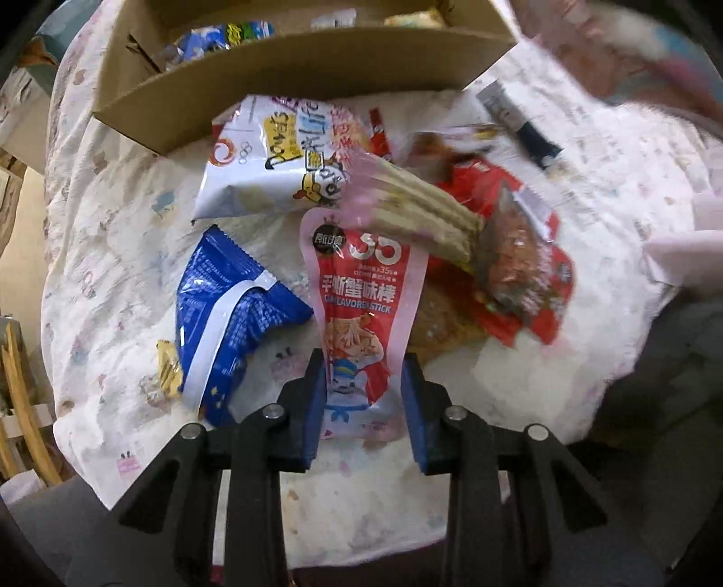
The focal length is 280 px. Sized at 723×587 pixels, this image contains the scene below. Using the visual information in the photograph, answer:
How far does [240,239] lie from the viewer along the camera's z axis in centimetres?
15.3

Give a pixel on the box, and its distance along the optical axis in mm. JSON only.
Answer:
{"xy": [289, 68], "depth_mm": 124}

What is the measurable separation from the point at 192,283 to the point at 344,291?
74 millimetres

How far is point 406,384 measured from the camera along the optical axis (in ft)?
0.323

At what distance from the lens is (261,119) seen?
12.6 centimetres

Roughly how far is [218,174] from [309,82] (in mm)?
96

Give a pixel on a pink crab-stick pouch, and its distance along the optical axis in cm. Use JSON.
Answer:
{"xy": [366, 316], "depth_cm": 11.1}

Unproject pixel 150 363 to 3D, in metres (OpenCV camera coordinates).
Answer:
(-0.136, 0.047, 0.135)

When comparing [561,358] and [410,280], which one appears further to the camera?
[561,358]

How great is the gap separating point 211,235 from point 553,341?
0.678ft

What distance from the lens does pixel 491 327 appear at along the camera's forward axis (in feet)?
0.466

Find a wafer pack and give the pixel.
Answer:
(425, 203)

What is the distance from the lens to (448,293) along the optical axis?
5.68 inches

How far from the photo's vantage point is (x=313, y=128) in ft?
0.458

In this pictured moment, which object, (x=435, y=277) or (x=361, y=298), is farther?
(x=435, y=277)

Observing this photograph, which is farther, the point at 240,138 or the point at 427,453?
the point at 240,138

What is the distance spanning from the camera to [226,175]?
0.115m

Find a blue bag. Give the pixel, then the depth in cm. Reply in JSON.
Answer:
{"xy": [226, 316], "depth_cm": 11.1}

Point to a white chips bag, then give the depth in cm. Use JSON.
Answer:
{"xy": [276, 158], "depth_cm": 12.5}

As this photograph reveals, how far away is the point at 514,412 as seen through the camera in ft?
0.421

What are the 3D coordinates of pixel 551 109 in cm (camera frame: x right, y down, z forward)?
(20.2, -19.4, 19.9)

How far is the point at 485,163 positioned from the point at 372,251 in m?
0.118
